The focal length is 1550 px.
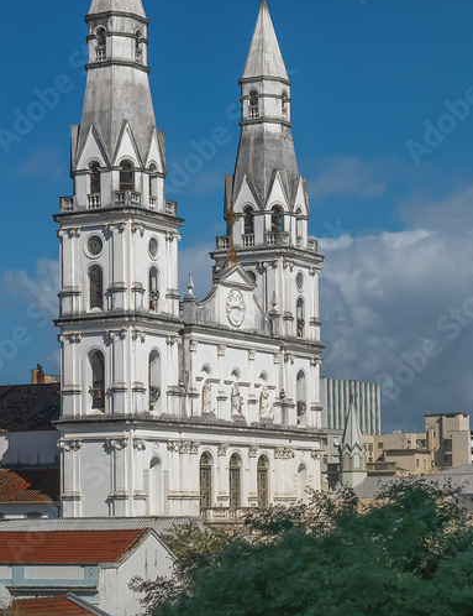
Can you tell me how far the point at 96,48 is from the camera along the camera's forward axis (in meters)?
75.0

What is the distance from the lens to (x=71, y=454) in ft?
241

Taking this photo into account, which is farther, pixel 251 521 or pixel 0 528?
pixel 0 528

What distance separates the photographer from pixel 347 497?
99.7 feet

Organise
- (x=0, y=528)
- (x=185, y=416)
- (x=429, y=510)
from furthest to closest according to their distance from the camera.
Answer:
(x=185, y=416)
(x=0, y=528)
(x=429, y=510)

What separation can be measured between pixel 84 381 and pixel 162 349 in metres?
4.34

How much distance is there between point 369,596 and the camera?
22.8 meters

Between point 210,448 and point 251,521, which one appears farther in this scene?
point 210,448

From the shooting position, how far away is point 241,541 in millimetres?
29096

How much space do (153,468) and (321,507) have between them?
43.9 m

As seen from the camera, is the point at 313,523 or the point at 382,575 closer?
the point at 382,575

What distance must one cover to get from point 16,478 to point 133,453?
31.4 ft

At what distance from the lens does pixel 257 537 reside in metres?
30.4

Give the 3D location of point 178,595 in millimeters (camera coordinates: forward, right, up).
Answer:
(28548, -1076, -5323)

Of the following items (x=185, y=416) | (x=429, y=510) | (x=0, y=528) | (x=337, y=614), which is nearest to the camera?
(x=337, y=614)

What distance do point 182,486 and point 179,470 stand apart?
81 cm

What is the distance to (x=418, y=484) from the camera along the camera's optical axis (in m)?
28.3

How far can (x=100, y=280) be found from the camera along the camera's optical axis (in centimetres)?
7445

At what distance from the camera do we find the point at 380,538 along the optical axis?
2617 cm

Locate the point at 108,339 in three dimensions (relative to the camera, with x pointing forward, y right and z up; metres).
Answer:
(73.60, -6.13, -1.51)

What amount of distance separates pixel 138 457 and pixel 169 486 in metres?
3.22

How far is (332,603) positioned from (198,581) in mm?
5285

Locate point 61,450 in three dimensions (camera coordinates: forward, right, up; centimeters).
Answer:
(7382, -841, -684)
